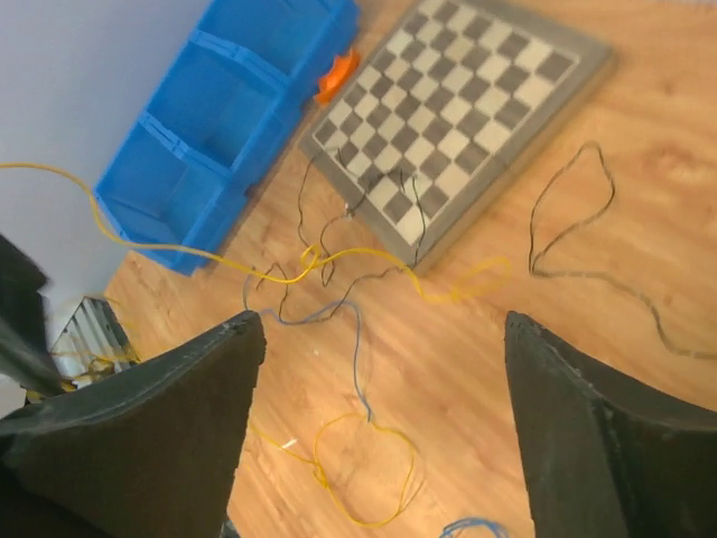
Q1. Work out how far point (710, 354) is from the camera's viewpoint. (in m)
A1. approximately 0.327 m

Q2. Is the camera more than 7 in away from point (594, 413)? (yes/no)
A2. no

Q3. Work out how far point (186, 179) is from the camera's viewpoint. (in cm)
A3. approximately 86.4 cm

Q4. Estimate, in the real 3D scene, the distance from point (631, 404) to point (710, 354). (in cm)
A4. approximately 33.3 cm

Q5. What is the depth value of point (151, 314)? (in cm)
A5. approximately 79.7 cm

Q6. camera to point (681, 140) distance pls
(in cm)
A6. approximately 38.3 cm

